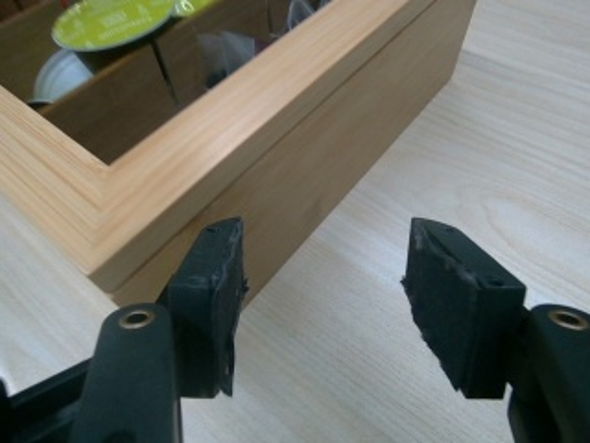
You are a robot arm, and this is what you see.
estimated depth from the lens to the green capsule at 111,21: 16.3 cm.
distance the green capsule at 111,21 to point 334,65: 9.9 cm.
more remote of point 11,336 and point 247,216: Point 11,336.
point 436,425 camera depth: 14.7 cm.
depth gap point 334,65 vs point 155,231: 2.9 cm.
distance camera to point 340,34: 13.9 cm.
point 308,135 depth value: 14.1 cm.
